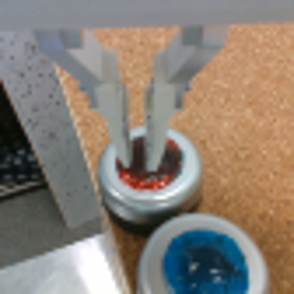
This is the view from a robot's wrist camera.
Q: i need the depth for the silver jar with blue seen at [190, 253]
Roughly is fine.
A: 19 cm
